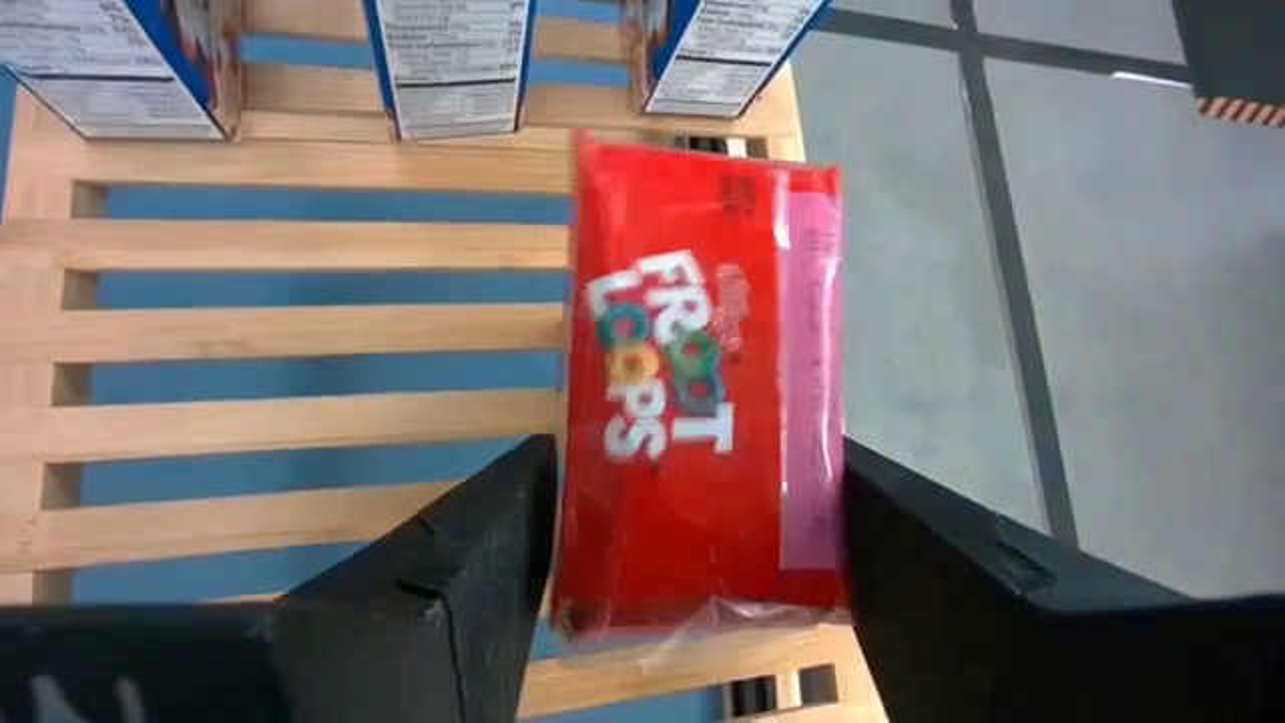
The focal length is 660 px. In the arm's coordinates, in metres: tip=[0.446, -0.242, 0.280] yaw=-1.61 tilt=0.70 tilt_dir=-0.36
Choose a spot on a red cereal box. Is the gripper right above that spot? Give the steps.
Red cereal box: pixel (671, 539)
Going straight down, the gripper lands at: (701, 470)
Error right in the image ~ -0.011 m
Error up in the image ~ -0.011 m
Image right, in the arm's axes = (cos(yaw), sin(yaw)) = (cos(-1.61), sin(-1.61)) = (-0.039, -0.999)
Image up, in the arm's axes = (-sin(yaw), cos(yaw)) = (0.999, -0.039)
Move = error right * image right + error up * image up = -0.011 * (-0.039, -0.999) + (-0.011) * (0.999, -0.039) = (-0.011, 0.011) m
Goal = tip + move = (0.446, -0.242) + (-0.011, 0.011) = (0.435, -0.231) m
Distance to move = sqrt((-0.011)**2 + 0.011**2) = 0.016 m
Lined up (within 0.02 m)? 0.016 < 0.02, so yes
